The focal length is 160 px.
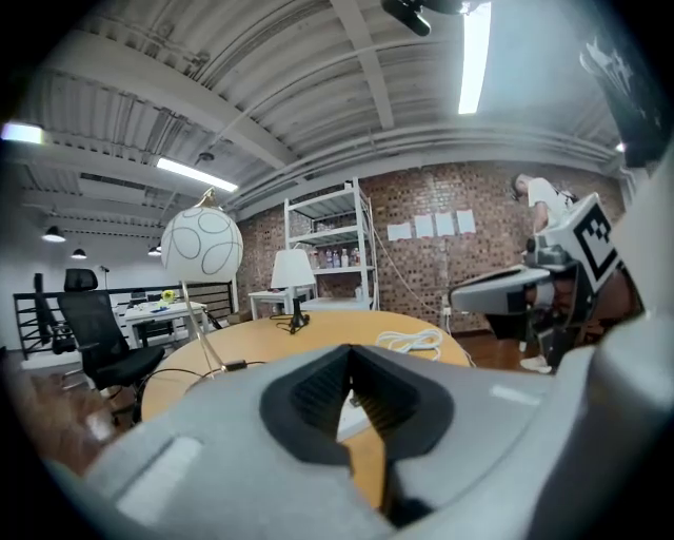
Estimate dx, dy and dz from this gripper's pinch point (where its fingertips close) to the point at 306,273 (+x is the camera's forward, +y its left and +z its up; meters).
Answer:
(0.583, 0.157, 0.027)

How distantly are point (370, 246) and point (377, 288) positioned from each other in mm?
544

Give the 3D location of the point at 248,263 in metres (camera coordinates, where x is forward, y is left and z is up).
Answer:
(2.916, 1.860, 0.094)

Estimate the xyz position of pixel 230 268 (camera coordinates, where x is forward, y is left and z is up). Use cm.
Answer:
(20.0, 15.8, -0.1)

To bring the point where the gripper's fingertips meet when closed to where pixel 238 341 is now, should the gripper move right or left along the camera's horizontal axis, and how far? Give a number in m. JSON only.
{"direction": "left", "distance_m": 0.401}

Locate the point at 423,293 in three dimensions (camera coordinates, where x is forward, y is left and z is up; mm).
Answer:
(1796, -1020, -318)

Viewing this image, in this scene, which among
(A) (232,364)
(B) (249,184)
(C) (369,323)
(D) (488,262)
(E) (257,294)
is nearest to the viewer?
(A) (232,364)

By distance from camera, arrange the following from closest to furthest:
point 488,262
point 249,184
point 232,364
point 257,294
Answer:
point 232,364, point 488,262, point 257,294, point 249,184

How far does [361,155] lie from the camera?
177.6 centimetres

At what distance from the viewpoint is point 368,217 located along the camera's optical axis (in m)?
2.004

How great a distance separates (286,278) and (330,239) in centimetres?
138.9

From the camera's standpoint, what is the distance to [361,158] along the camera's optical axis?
1.977 m

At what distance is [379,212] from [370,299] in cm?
112.1

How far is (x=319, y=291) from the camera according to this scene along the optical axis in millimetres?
2308

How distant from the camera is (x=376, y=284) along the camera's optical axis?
1922 mm

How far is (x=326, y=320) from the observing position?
774 millimetres

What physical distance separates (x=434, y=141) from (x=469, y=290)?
2.282m

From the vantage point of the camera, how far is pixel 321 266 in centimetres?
228.3

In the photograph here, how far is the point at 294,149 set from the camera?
1.972 meters

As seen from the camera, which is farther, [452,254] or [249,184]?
[249,184]

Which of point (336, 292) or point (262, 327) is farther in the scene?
point (336, 292)

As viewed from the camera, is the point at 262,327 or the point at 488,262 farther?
the point at 488,262

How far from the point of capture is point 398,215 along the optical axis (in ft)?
6.226

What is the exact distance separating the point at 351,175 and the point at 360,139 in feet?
2.028

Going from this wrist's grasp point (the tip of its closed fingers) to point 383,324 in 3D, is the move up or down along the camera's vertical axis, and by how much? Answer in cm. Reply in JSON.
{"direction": "down", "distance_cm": 18.9}

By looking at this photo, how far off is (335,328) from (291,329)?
184 millimetres

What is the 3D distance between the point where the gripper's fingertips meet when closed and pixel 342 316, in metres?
0.731
